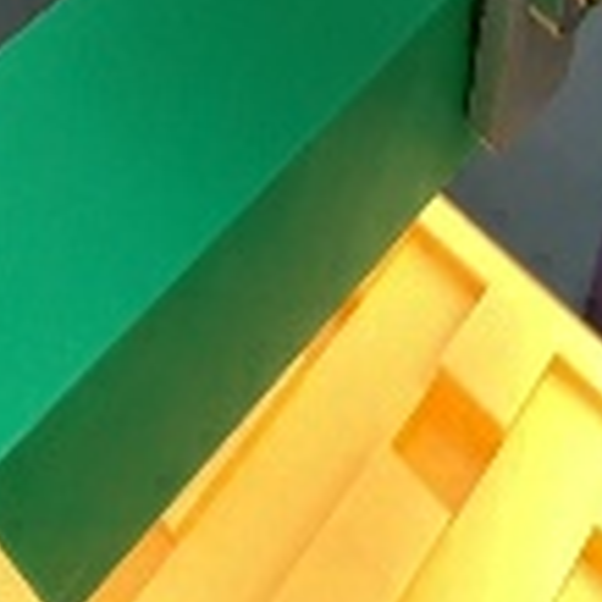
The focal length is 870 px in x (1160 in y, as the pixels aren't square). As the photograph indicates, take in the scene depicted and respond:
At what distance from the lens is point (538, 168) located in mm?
434

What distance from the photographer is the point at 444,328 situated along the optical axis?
0.358 m

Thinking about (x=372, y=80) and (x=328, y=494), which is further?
(x=328, y=494)

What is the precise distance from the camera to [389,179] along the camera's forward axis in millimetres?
127

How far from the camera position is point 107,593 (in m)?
0.339

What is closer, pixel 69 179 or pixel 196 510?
pixel 69 179

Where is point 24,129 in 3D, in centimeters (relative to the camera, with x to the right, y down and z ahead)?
(-3.3, -1.6, 10.6)

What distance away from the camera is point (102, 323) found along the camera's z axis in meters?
0.095

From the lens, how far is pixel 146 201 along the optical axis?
10.1cm

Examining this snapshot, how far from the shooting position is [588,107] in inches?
17.57

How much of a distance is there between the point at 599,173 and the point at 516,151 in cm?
4.3

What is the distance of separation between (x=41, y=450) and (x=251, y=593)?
23.7 cm

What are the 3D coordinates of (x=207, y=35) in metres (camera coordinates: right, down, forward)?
(-0.012, -0.026, 0.112)

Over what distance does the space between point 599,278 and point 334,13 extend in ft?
0.956

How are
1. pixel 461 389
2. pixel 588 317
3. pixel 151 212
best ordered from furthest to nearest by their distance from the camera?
pixel 588 317 > pixel 461 389 > pixel 151 212

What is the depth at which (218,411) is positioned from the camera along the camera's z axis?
0.122m

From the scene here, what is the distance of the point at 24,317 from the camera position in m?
0.096

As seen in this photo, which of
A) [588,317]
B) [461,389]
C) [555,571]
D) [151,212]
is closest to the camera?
[151,212]

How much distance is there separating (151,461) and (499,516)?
233 millimetres

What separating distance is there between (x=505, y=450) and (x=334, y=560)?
0.073 meters

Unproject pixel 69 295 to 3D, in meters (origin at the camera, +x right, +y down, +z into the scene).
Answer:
(-0.025, -0.001, 0.097)
